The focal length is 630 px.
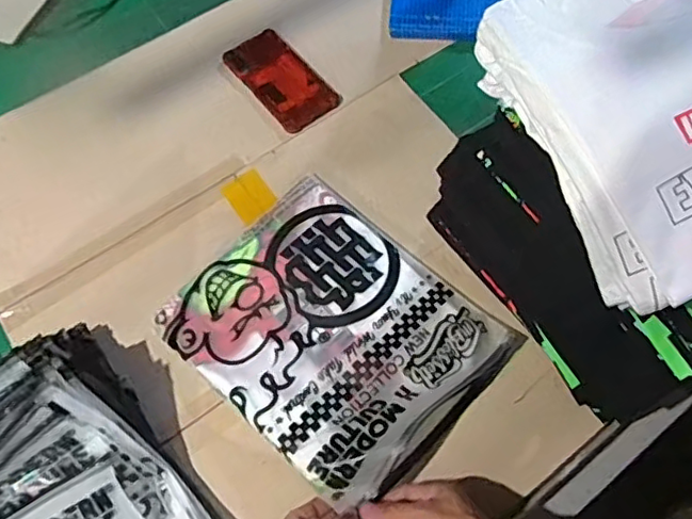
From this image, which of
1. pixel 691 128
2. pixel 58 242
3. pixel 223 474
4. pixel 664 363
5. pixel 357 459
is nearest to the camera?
pixel 691 128

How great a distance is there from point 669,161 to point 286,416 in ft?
1.329

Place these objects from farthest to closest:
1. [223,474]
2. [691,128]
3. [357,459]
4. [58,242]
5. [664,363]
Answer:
[58,242] > [223,474] > [357,459] > [664,363] > [691,128]

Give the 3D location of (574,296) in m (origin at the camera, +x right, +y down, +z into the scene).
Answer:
(0.203, 0.034, 0.536)

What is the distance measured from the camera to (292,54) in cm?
83.4

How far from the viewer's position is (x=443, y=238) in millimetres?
695

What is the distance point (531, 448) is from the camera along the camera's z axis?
60.9 cm

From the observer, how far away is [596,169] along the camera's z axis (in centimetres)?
42.4

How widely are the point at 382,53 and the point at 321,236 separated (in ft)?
0.924

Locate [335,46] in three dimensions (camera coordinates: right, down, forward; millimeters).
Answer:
(-12, -287, 834)

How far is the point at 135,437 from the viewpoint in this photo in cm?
60.9

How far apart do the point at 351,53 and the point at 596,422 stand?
21.48 inches

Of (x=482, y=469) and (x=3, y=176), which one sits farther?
(x=3, y=176)

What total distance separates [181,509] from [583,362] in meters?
0.387

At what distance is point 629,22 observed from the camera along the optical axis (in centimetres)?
43.5

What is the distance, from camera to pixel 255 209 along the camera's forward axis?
0.753 metres

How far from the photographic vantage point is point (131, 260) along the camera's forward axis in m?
0.766

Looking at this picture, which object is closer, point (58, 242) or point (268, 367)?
point (268, 367)

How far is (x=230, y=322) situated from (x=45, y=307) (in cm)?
21.9

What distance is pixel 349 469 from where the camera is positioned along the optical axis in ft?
1.866

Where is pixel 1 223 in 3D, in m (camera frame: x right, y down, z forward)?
(-0.396, -0.044, 0.792)

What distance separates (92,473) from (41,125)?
46.1cm

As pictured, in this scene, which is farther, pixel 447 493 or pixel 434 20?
pixel 434 20
